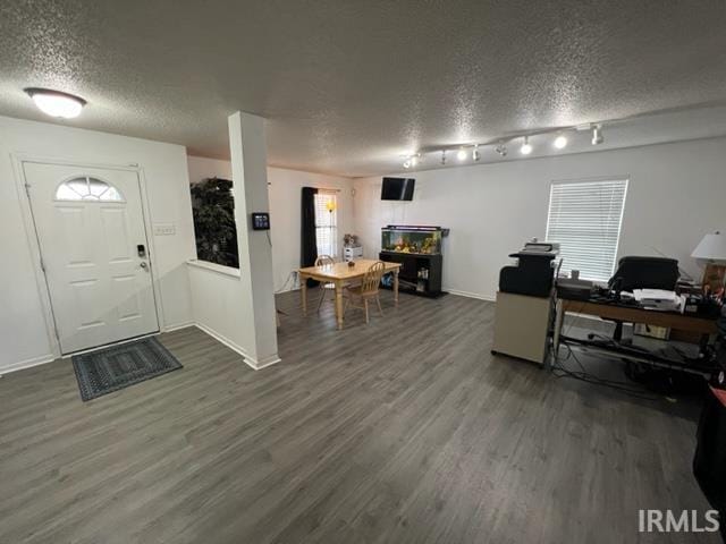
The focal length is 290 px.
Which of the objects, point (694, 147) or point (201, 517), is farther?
point (694, 147)

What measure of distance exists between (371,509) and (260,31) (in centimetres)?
244

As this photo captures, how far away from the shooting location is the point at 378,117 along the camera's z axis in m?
2.59

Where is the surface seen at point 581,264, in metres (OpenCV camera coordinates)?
(3.27, -0.11, 4.27)

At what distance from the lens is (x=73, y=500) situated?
1.52 metres

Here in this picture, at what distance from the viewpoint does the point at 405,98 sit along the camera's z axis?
7.11 ft

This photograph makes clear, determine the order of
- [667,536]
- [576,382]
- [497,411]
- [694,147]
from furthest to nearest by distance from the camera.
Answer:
[694,147] > [576,382] > [497,411] > [667,536]

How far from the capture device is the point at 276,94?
2.11 metres

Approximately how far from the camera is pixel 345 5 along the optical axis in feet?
3.91

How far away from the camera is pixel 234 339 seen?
3.18m

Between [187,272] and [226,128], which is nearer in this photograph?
[226,128]

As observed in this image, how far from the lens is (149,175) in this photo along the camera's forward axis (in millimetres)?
3400

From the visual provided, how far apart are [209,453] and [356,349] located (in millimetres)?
1679

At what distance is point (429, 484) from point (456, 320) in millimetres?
2754

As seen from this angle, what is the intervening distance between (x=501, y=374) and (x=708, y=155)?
3557mm

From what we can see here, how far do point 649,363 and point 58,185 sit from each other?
5766 millimetres

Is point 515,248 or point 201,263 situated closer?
point 201,263

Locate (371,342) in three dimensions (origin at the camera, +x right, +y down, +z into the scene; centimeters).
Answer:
(10, 84, 337)

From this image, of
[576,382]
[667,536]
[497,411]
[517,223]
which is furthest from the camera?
[517,223]

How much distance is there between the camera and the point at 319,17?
4.17 ft

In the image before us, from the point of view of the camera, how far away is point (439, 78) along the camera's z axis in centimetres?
186

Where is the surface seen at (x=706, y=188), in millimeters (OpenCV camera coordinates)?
(4001, -972, 3328)

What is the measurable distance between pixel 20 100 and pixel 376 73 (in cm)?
274
